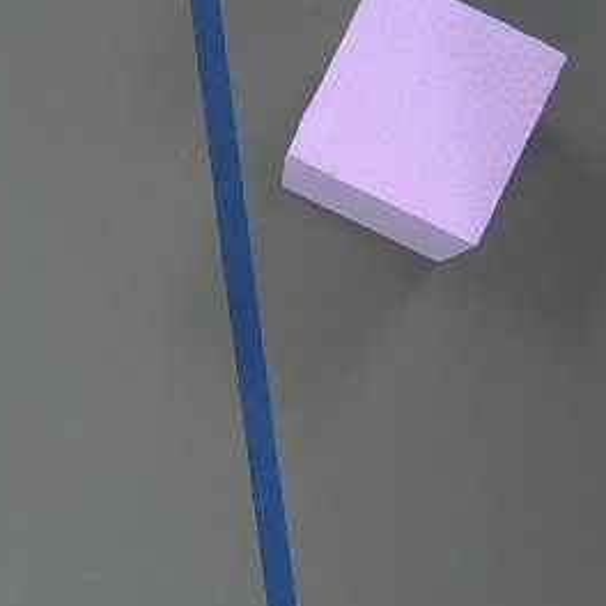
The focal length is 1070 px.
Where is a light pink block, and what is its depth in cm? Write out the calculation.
Location: (421, 115)
Edges: (327, 72), (515, 164)
Size in the image = √((515 - 327)² + (164 - 72)²) = 209 px
Physical size ≈ 5.9 cm
Distance from the camera = focal length × physical size / size in the image = 1070 × 5.9 / 209 = 30.2 cm
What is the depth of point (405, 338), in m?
0.367
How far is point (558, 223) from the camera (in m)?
0.367
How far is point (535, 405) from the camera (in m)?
0.367
